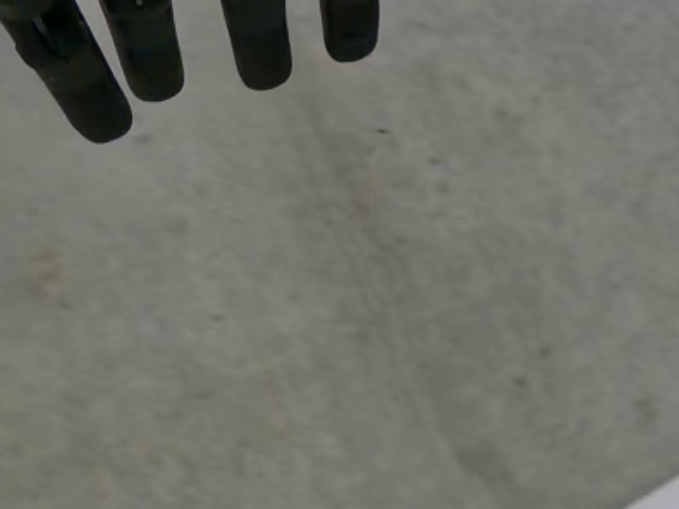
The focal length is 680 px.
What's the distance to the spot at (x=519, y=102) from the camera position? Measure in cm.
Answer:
The depth is 69.9 cm.
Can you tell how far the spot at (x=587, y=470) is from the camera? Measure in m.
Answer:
It's about 0.619 m away.
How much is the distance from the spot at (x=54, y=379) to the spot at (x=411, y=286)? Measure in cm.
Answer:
Straight line: 31.6 cm.
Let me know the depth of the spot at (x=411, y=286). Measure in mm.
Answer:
It's roughly 627 mm from the lens.
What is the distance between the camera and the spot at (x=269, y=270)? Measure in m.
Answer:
Around 0.602 m.
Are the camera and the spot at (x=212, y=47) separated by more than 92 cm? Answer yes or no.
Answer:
No
